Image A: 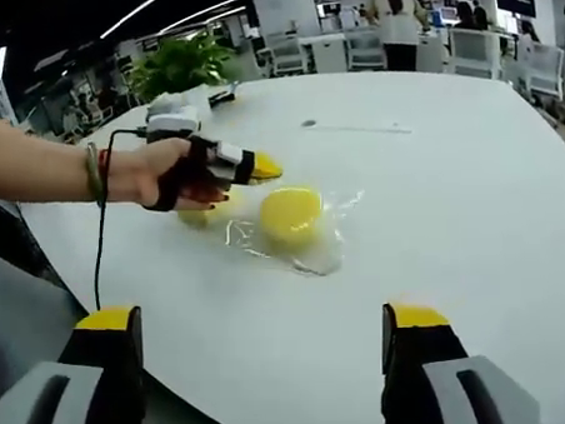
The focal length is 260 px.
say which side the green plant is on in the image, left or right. Left.
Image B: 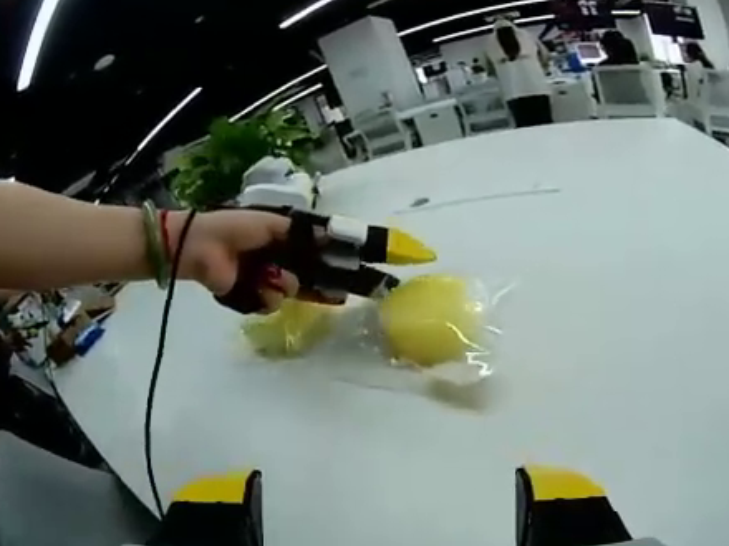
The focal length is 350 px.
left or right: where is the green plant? Left.
